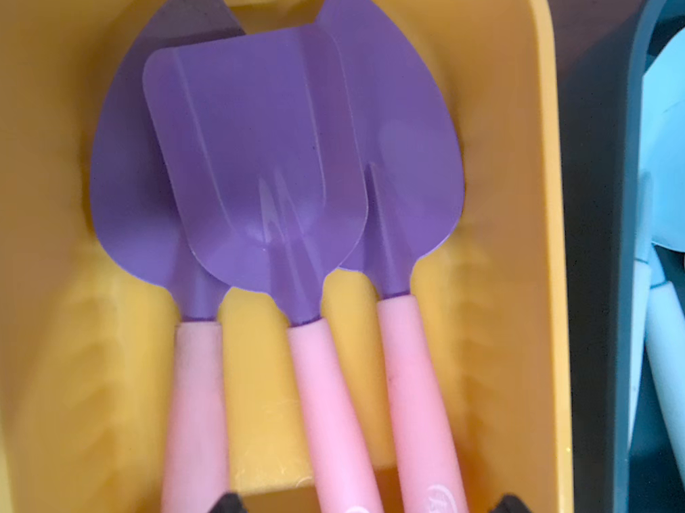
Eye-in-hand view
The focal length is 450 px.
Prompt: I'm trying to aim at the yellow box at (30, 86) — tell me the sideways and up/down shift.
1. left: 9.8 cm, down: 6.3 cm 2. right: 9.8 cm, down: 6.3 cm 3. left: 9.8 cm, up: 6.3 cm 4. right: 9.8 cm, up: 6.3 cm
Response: 3

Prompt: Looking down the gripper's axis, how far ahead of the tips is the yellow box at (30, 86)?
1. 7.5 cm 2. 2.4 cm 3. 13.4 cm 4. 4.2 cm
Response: 1

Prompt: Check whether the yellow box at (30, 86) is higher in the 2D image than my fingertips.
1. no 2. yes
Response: 2

